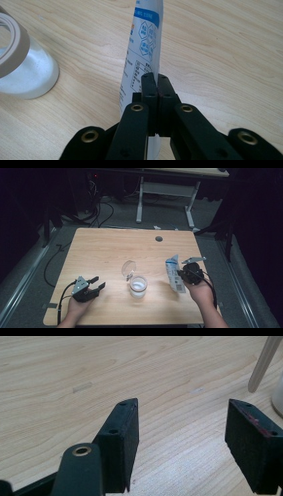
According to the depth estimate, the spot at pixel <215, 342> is 331 millimeters from the camera.
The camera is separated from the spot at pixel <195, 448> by 172 millimeters.
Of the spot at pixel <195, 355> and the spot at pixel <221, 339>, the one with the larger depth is the spot at pixel <221, 339>.
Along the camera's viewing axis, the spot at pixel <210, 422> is 194 millimeters out.
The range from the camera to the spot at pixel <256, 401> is 217 millimeters.
